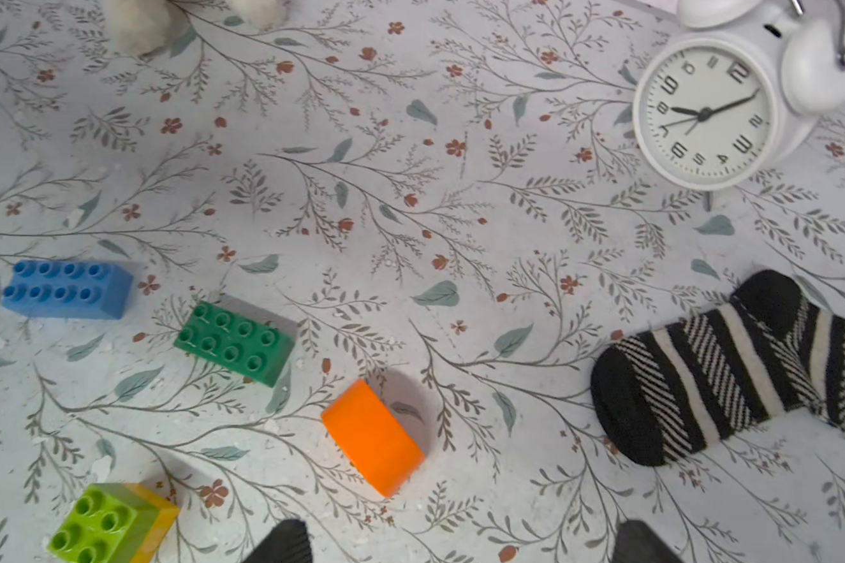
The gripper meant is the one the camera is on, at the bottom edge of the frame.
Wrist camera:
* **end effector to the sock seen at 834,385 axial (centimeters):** 17.7
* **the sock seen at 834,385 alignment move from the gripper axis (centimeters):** right: 25.3, down: 9.0
